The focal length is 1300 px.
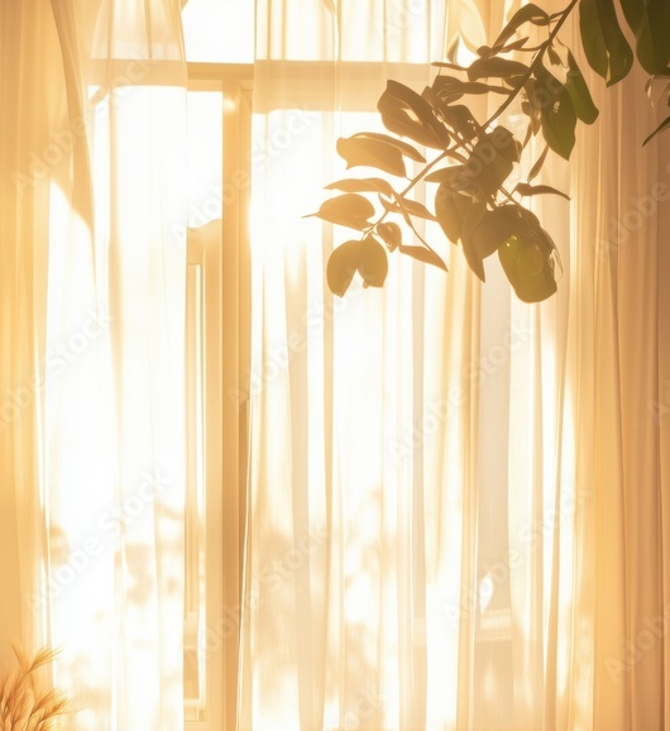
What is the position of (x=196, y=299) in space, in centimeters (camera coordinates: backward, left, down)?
(-387, 41, -20)

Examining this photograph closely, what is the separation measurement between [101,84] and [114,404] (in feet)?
2.99

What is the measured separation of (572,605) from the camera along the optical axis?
12.1 feet

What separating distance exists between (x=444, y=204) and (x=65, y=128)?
3030 millimetres

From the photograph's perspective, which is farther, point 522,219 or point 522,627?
point 522,627

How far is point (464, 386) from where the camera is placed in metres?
3.72

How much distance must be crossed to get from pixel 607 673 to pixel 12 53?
7.97 feet

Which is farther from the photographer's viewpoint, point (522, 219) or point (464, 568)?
point (464, 568)

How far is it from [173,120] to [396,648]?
1.61 m

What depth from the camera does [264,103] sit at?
12.3 feet

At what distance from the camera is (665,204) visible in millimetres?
3796

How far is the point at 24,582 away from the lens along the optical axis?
11.6 feet

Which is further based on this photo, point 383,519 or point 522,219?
point 383,519

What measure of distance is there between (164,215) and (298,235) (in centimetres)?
38

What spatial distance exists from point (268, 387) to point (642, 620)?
4.09 feet

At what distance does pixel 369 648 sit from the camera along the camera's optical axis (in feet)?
11.9

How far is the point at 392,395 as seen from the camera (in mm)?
3702

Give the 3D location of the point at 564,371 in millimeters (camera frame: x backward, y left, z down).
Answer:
(-3735, -655, 17)

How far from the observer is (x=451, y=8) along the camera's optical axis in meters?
3.79

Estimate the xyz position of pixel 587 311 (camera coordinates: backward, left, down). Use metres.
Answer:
(-3.77, -0.73, -0.15)

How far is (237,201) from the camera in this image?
389 cm
